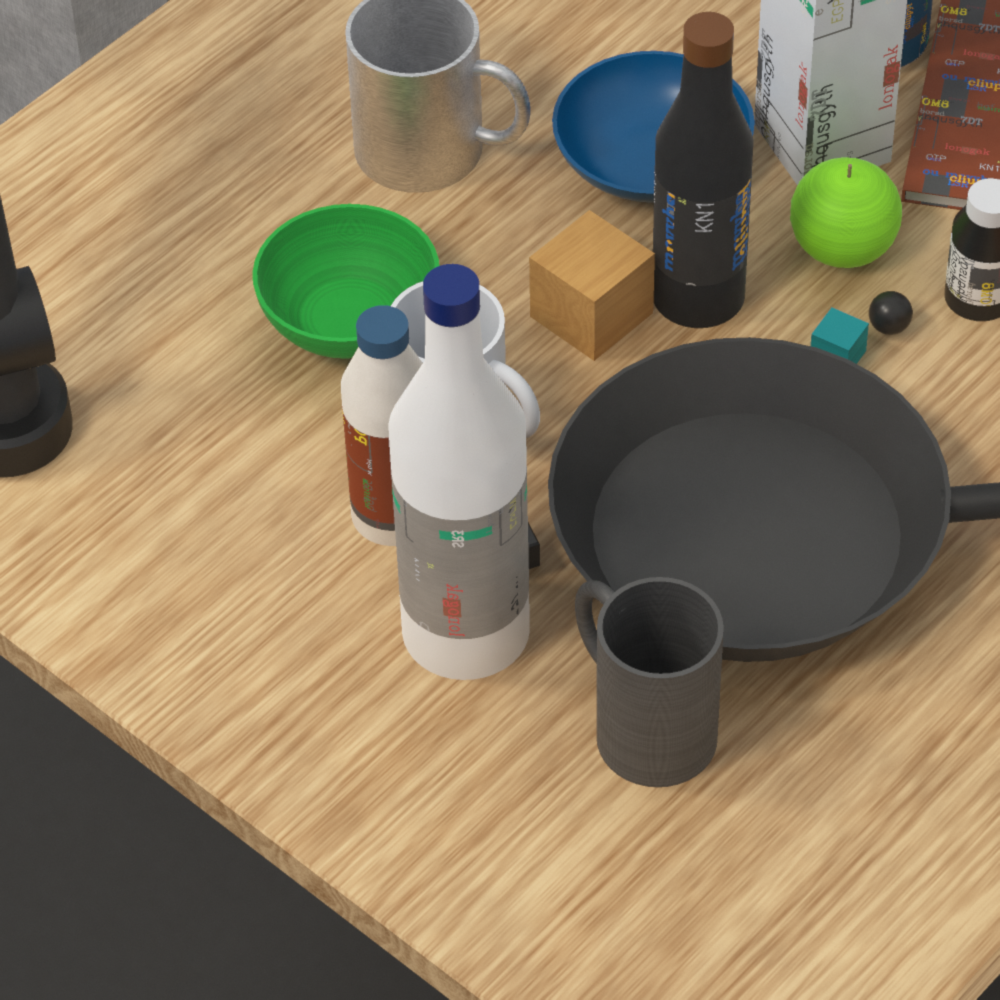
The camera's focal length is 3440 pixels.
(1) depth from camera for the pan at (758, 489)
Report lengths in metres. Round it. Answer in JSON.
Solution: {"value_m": 2.1}
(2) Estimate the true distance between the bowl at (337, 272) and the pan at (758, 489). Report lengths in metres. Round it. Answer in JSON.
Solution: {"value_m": 0.3}
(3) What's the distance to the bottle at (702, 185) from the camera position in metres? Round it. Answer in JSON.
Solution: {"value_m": 2.1}
